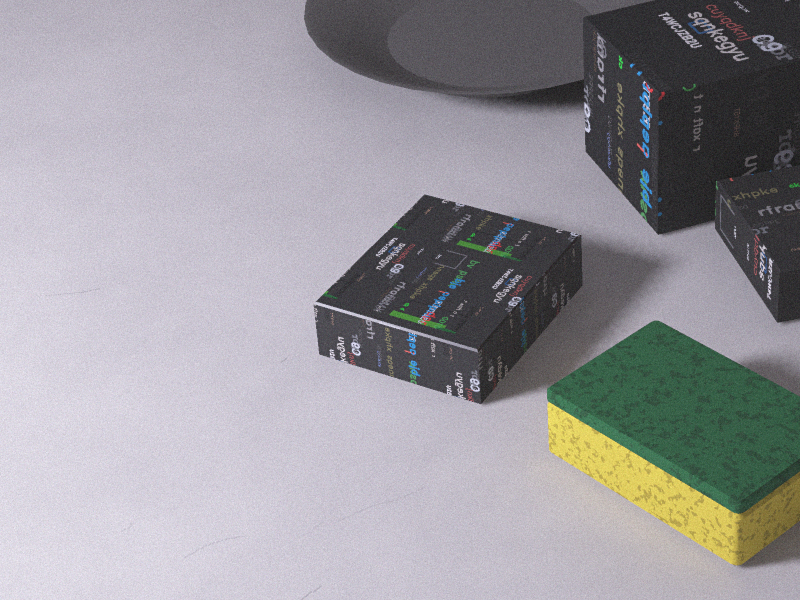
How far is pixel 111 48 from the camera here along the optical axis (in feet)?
3.566

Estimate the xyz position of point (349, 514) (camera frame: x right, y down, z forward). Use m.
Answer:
(-0.019, 0.080, 0.772)

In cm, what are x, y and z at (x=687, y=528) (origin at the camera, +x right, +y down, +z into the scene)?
(10.4, 8.3, 74.4)

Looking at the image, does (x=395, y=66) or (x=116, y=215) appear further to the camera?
(x=395, y=66)

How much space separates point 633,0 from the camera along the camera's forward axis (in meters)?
1.060

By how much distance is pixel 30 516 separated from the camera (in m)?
0.783

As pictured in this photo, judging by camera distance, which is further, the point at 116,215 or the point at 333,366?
the point at 116,215

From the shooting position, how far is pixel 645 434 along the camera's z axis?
2.456ft

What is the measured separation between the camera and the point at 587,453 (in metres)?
0.771

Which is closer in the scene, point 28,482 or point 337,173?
point 28,482

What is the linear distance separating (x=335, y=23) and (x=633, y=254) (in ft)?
0.787

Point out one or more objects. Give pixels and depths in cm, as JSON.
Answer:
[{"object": "sponge", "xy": [684, 438], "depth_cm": 74.5}]

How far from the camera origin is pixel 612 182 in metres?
0.943

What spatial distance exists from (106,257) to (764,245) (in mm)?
292

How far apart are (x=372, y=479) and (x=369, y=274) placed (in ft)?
0.334

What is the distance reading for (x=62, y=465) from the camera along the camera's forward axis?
2.648 ft

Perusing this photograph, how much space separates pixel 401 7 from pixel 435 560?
0.422 meters

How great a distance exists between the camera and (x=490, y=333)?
81.2 cm
